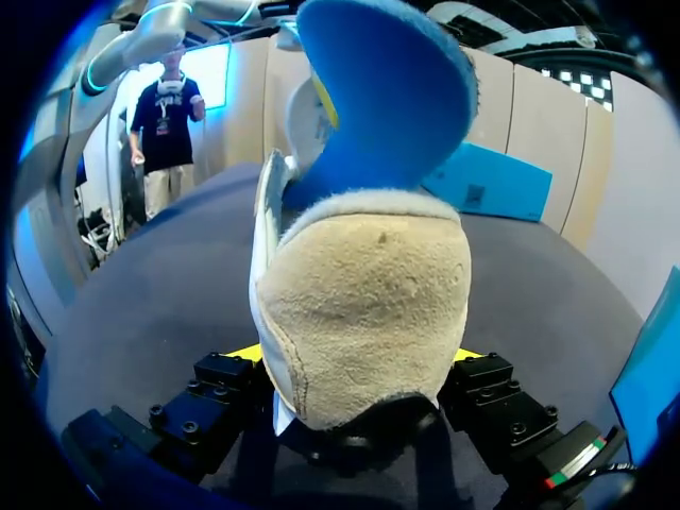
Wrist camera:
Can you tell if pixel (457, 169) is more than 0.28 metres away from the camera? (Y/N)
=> Y
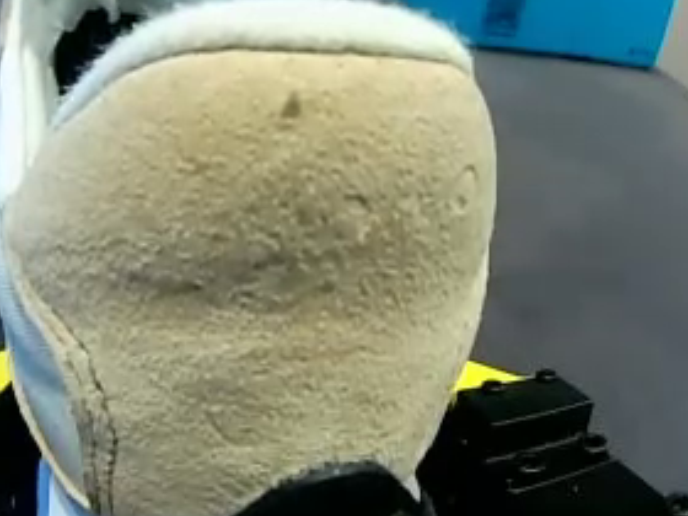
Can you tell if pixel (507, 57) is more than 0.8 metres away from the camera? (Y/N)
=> N
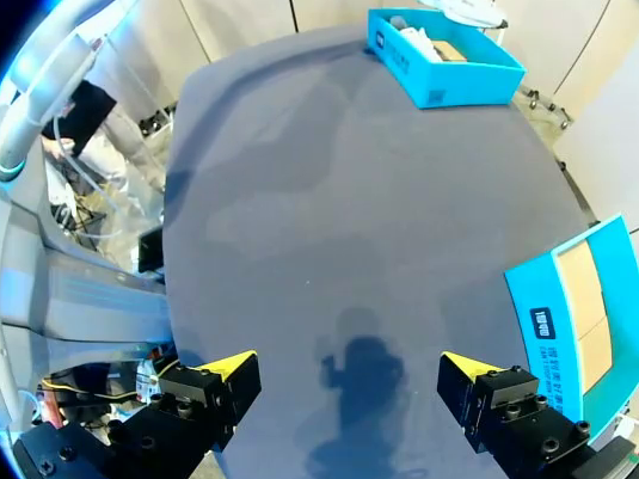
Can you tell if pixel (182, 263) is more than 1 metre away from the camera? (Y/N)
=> N
